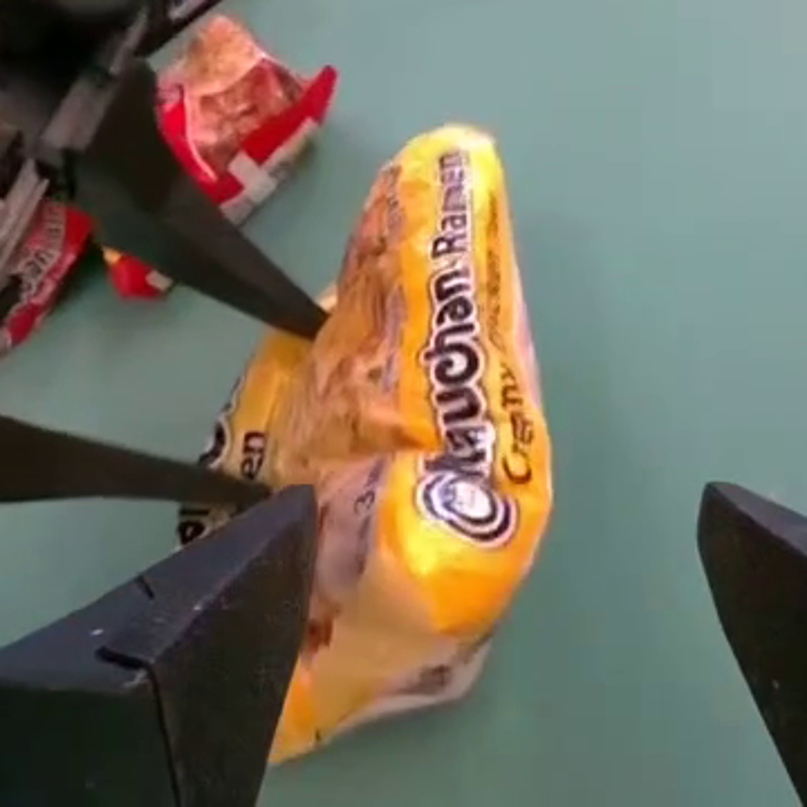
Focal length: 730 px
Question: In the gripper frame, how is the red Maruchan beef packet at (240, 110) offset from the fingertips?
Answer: Move the gripper 9.7 cm left, 6.4 cm up and 21.4 cm forward.

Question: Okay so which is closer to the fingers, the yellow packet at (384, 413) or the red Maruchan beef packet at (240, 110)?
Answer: The yellow packet — that one's closer.

